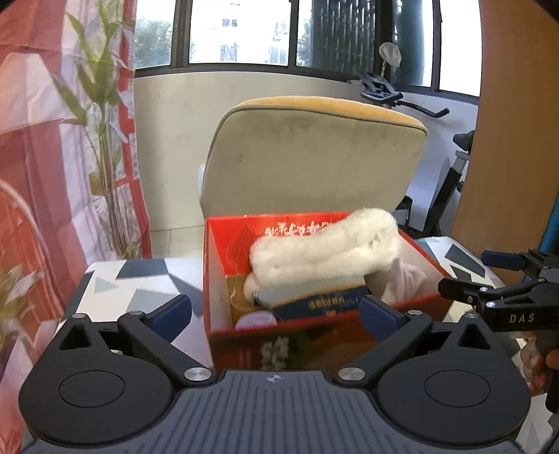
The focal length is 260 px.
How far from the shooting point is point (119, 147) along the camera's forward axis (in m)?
0.591

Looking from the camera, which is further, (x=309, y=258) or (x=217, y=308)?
(x=309, y=258)

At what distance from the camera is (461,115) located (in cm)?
103.4

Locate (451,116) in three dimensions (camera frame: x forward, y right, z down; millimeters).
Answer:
(1099, 982, -667)

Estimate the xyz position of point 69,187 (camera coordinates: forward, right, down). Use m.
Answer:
(0.387, -0.403, -0.096)

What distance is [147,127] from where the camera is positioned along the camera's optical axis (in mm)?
1333

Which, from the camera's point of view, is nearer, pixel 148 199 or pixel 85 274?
pixel 85 274

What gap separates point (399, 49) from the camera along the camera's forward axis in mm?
1464

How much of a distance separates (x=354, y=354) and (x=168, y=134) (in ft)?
5.054

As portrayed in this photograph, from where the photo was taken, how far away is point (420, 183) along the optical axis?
1229 mm

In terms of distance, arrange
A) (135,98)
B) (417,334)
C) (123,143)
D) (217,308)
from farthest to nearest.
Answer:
1. (135,98)
2. (123,143)
3. (217,308)
4. (417,334)

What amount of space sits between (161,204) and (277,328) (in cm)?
159.2

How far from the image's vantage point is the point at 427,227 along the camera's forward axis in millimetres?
1145

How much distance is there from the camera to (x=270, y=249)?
1.225 feet

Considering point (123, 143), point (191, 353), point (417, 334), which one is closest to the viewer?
point (417, 334)

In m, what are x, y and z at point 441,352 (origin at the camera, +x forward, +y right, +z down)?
(0.061, 0.050, 0.035)

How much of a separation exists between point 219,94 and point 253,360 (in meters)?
1.542

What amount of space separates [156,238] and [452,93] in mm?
2143

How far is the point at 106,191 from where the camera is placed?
54.1 cm

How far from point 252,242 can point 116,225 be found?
42.7 centimetres

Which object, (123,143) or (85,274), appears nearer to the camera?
(85,274)

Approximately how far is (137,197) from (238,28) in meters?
1.381

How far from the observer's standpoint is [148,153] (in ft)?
4.624
